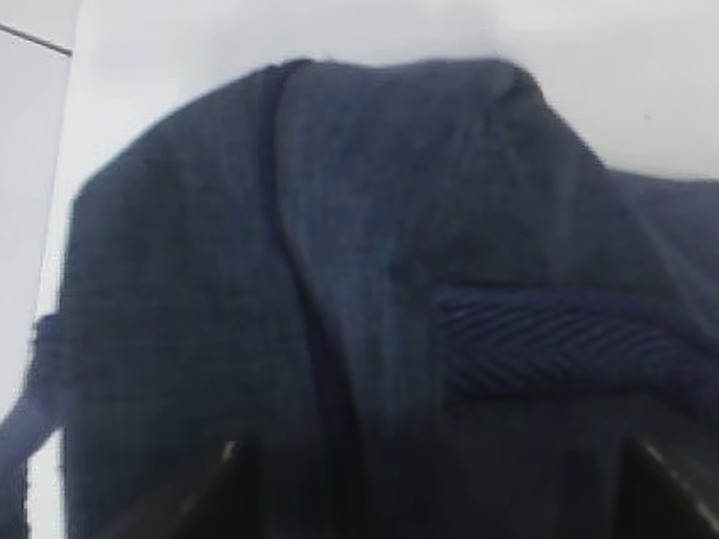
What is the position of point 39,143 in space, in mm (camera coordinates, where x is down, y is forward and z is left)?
(-63, 435, 160)

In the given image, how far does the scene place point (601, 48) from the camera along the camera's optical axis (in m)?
0.27

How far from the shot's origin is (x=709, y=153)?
0.783 feet

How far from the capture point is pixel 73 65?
0.45 m

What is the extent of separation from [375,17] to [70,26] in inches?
7.56

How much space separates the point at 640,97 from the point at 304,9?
6.33 inches

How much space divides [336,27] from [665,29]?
0.14m

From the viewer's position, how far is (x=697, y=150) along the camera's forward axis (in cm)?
24.1

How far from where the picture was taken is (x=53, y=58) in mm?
438

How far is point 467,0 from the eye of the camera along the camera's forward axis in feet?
1.00

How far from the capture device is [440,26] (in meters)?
0.31

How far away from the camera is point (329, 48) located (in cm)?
34.4

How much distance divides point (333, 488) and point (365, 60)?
24.1 cm

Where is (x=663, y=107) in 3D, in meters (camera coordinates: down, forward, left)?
(-0.049, 0.249, -0.093)
